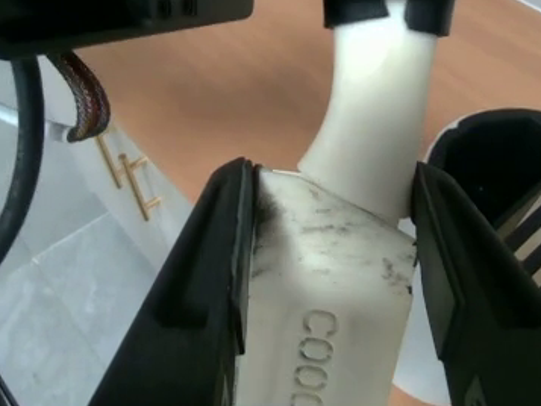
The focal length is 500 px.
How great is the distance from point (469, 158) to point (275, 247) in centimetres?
24.5

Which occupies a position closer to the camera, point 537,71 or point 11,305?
point 537,71

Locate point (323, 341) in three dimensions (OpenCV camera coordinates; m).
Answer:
(0.014, 0.037, 0.132)

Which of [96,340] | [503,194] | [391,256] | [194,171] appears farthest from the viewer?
[96,340]

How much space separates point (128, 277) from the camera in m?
1.409

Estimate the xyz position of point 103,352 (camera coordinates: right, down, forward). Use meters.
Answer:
(-0.427, 0.382, 1.297)

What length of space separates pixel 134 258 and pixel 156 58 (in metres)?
0.848

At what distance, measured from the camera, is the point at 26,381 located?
1.274 m

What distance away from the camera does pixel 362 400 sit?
141 millimetres

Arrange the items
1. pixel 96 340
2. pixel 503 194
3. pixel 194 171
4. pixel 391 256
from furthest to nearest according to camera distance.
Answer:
pixel 96 340
pixel 194 171
pixel 503 194
pixel 391 256

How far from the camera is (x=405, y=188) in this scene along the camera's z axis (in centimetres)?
13.8

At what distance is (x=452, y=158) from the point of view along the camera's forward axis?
12.72 inches

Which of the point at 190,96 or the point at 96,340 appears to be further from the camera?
the point at 96,340

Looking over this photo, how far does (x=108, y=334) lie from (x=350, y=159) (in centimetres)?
132.2

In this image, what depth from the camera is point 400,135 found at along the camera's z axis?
129mm

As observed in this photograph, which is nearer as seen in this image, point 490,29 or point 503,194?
point 503,194

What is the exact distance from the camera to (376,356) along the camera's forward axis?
0.136 meters

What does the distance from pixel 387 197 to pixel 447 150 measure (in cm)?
19.7

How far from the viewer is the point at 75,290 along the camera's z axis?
139.6 centimetres

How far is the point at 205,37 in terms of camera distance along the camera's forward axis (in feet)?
2.395

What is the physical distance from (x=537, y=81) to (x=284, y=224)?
66.1cm

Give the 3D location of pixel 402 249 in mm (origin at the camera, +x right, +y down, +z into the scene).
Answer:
(35, 12, 131)

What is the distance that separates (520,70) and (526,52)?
0.152 ft
